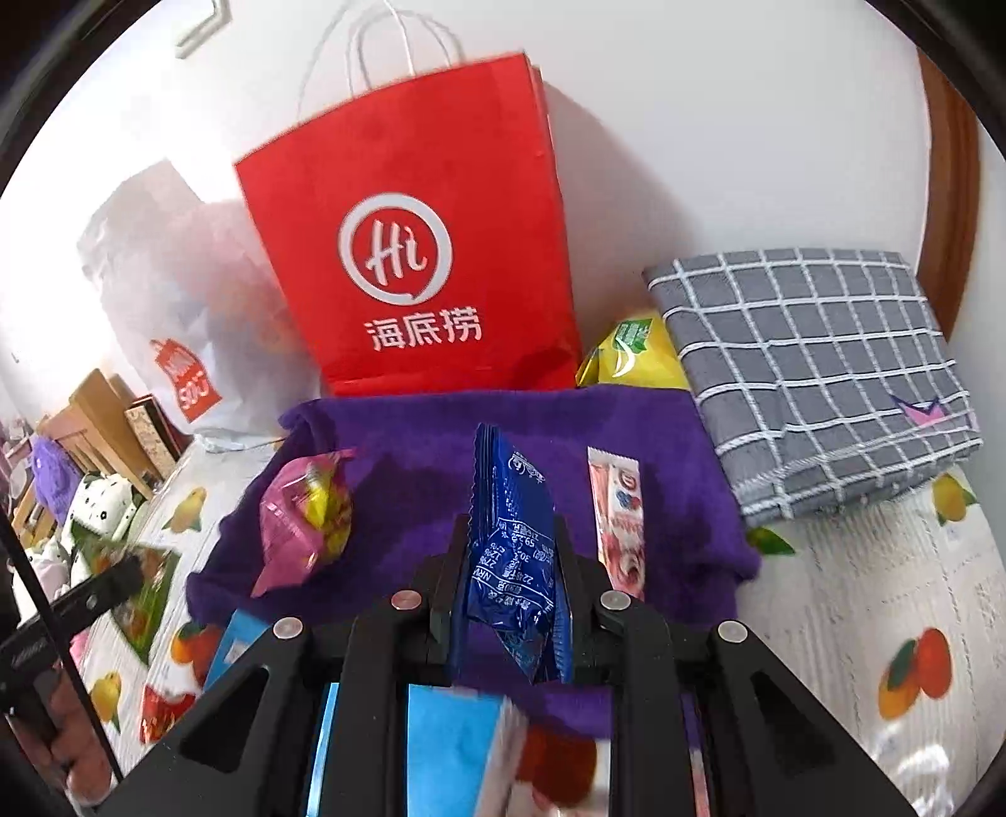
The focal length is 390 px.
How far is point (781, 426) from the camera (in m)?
0.21
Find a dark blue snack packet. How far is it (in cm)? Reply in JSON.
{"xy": [511, 534], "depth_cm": 9.4}
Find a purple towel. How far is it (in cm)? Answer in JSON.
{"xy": [410, 472], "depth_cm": 29.0}
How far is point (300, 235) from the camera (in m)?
0.23
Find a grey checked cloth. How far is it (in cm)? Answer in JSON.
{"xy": [833, 398], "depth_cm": 21.6}
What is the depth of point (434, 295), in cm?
25.8
